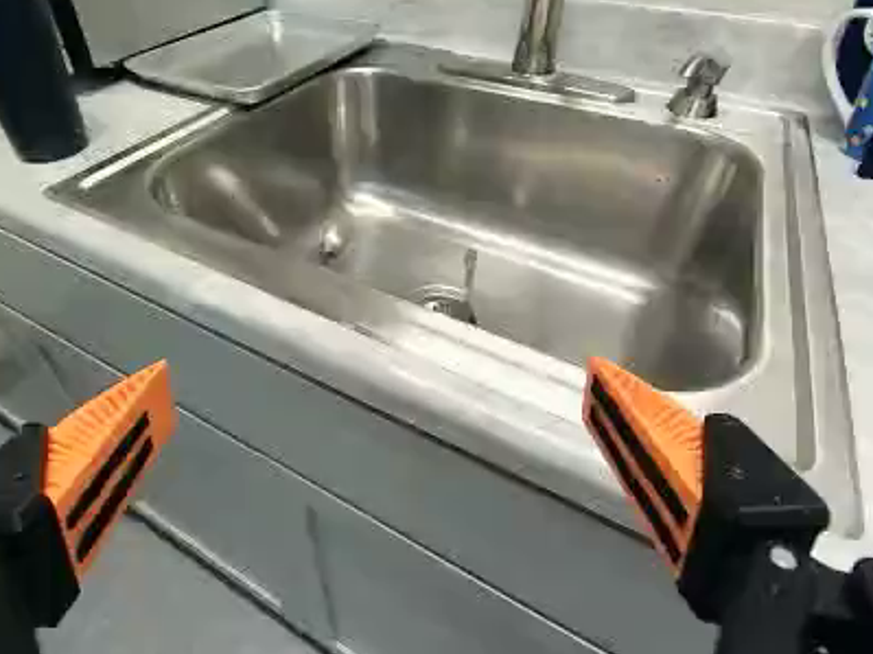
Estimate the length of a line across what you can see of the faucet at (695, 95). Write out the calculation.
Real size ≈ 7.0 cm
Edges: (690, 118), (706, 54)
Size in the image = √((706 - 690)² + (118 - 54)²) = 66 px
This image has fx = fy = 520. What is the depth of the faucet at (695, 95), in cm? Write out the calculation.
Depth = focal length · real size / size in the image = 520 · 7.0 / 66 = 55.2 cm
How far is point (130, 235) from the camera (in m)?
0.429
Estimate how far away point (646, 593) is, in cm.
30.3
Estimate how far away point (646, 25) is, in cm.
64.9
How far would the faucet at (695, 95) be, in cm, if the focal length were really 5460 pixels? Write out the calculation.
Depth = focal length · real size / size in the image = 5460 · 7.0 / 66 = 579.1 cm
